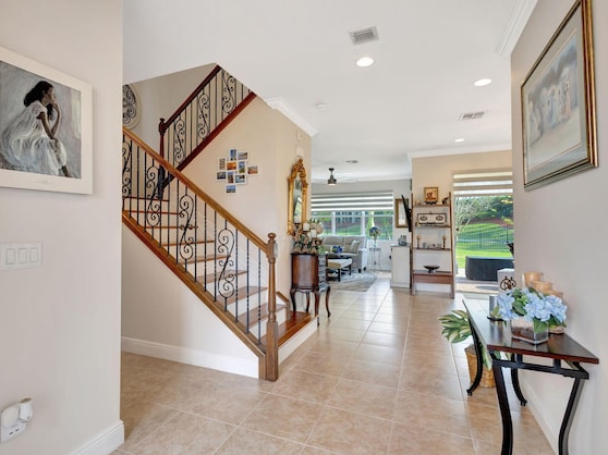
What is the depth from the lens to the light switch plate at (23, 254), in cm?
141.6
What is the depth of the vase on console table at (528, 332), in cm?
157.8
